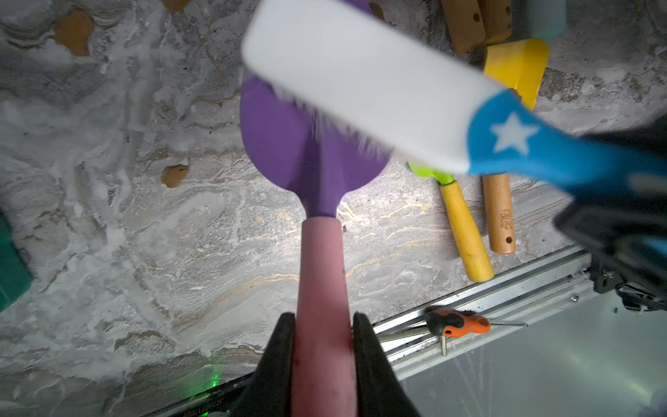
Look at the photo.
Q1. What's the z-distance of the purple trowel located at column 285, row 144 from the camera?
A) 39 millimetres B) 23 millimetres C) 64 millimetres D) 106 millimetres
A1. D

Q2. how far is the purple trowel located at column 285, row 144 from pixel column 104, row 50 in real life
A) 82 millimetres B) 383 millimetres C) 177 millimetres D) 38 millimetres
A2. C

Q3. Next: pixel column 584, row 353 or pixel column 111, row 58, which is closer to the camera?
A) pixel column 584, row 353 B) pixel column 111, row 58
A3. B

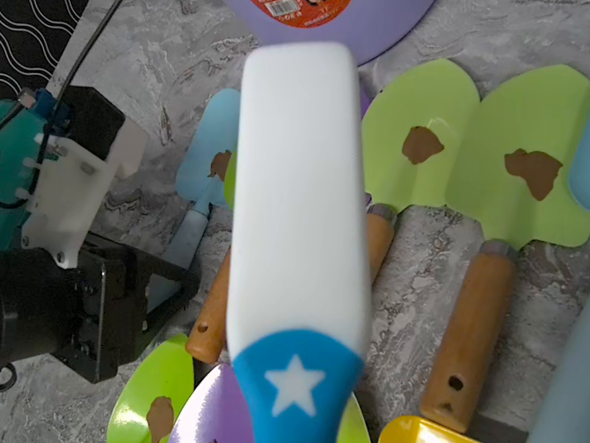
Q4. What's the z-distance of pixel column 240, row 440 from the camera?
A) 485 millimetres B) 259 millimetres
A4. B

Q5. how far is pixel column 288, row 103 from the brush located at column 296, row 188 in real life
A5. 21 millimetres

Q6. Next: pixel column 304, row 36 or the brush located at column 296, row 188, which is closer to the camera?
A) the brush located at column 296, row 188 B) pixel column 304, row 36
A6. A

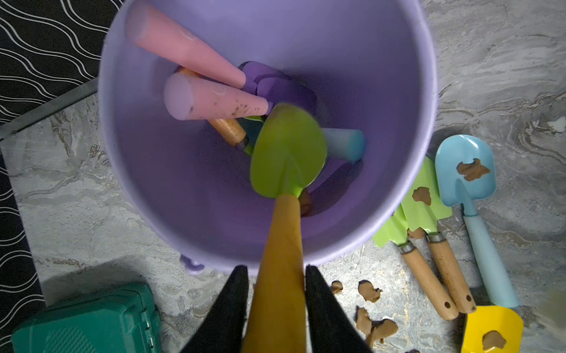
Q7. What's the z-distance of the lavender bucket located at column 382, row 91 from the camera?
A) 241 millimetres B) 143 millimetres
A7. B

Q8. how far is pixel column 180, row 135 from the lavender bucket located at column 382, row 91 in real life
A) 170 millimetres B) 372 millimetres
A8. A

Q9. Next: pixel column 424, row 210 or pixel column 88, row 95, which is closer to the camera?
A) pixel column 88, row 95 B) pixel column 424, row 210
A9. B

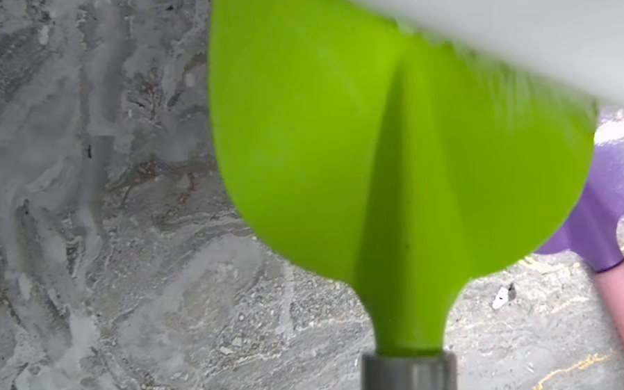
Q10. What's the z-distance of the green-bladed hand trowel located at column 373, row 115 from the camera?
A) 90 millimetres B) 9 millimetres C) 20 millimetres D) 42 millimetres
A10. A

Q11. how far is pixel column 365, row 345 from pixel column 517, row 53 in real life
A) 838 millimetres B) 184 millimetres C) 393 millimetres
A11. B

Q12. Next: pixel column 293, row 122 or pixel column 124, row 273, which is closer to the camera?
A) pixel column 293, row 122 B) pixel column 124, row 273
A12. A

